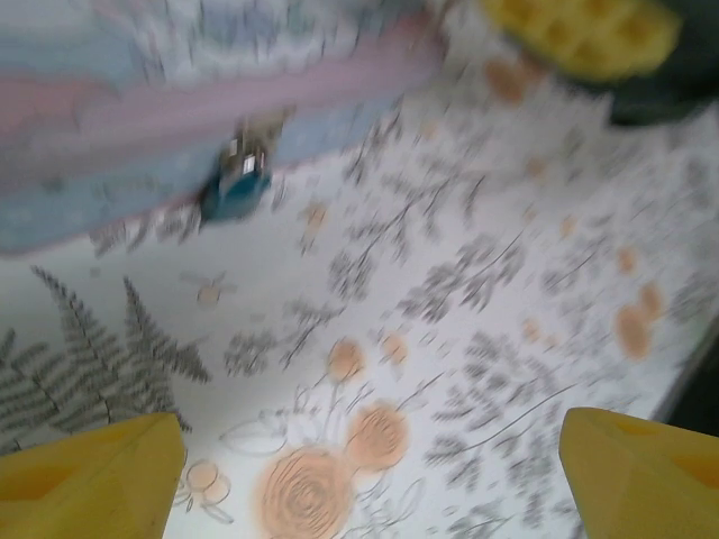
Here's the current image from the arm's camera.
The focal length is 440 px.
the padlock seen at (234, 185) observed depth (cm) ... 16
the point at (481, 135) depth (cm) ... 28
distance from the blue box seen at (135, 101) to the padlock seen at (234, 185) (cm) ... 6
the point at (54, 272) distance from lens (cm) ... 15
